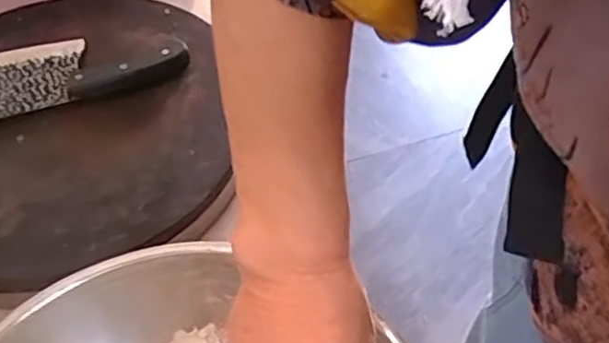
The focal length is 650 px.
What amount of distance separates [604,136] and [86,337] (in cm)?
37.7

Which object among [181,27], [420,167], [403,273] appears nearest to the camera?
[181,27]

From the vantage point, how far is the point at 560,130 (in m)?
0.247

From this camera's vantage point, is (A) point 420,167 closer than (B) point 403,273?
No

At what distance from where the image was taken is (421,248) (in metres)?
1.363

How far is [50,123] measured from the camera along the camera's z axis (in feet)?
1.909

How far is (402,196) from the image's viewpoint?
4.798 feet

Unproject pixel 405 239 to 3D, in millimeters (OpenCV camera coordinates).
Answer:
(219, 143, 1391)

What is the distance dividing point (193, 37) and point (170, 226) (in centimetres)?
22.5

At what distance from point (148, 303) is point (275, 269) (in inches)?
5.69

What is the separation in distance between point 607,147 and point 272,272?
0.210 metres

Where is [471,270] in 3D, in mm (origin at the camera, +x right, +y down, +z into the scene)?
(335, 197, 1297)

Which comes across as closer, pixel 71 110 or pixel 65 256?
pixel 65 256

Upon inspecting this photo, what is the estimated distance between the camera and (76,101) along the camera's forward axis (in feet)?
1.938

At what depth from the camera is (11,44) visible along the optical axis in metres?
0.640

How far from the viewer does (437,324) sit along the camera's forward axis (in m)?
1.222

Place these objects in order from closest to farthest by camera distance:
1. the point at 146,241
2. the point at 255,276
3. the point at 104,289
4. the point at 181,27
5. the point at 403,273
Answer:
1. the point at 255,276
2. the point at 104,289
3. the point at 146,241
4. the point at 181,27
5. the point at 403,273

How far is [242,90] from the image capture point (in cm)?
33.0

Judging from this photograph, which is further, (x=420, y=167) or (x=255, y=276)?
(x=420, y=167)

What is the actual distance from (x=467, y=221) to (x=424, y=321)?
256 millimetres

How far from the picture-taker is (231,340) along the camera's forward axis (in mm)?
390

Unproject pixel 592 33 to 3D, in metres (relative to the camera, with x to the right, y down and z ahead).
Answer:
(0.094, -0.045, 0.204)

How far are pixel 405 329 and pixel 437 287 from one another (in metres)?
0.122
